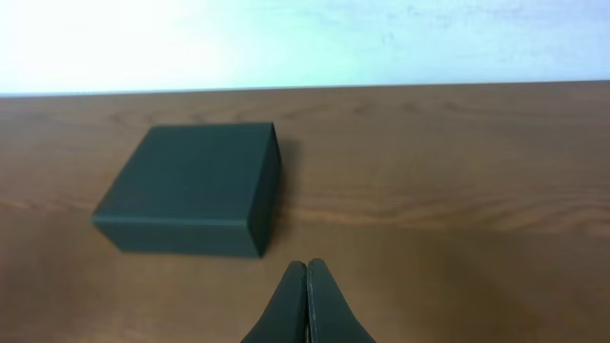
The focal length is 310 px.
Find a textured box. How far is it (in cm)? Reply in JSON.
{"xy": [189, 199], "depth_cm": 37.4}
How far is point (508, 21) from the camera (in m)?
0.548
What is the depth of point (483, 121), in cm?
53.7
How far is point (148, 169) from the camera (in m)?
0.418
